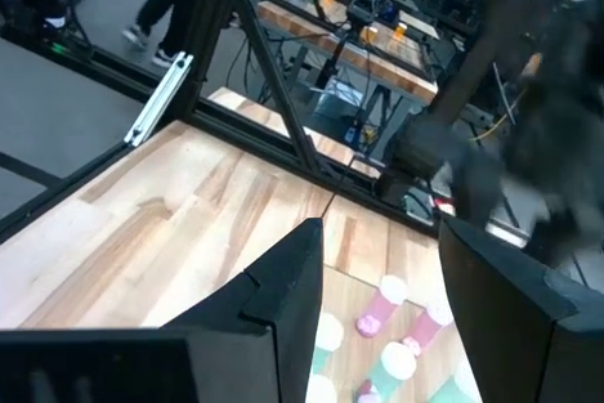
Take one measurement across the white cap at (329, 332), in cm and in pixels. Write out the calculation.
Real size ≈ 2.4 cm
Edges: (327, 350), (332, 316)
Size in pixels = √((332 - 327)² + (350 - 316)²) = 34 px
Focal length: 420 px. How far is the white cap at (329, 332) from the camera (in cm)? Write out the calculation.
Distance from the camera = focal length · real size / size in pixels = 420 · 2.4 / 34 = 29.6 cm
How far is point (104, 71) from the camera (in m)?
0.645
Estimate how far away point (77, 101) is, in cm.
202.0
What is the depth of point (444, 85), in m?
0.592
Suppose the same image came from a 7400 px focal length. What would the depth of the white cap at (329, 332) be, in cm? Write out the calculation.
Distance from the camera = focal length · real size / size in pixels = 7400 · 2.4 / 34 = 522.4 cm
